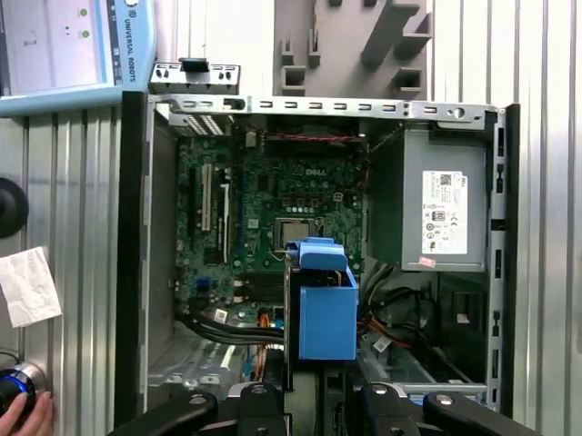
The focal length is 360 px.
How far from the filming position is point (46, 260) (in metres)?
0.48

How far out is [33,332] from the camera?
0.48 metres

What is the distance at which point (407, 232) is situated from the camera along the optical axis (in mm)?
335

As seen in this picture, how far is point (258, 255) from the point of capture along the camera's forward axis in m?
0.47

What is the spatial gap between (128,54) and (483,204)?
44.6 centimetres

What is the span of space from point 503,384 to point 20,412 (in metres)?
0.55

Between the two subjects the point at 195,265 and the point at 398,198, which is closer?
the point at 398,198

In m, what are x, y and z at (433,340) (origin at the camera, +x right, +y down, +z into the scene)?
(0.187, 0.155, 0.470)

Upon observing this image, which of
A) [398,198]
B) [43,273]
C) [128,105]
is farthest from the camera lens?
[43,273]

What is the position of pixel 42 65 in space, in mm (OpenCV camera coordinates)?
(-324, -204, 462)

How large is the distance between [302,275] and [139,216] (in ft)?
0.76

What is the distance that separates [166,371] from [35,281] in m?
0.27

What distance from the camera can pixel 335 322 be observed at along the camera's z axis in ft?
0.40

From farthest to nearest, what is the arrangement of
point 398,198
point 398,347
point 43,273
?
point 43,273
point 398,347
point 398,198

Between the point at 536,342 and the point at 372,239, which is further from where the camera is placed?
the point at 536,342

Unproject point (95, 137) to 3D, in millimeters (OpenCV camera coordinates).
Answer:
(-268, -116, 486)

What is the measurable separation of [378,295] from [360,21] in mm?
372

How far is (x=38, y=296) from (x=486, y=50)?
2.311ft

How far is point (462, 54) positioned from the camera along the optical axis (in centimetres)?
49.8

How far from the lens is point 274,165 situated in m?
0.47

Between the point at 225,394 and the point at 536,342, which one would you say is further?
the point at 536,342

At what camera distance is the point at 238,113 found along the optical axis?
0.32m

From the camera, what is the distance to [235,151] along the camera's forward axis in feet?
1.54
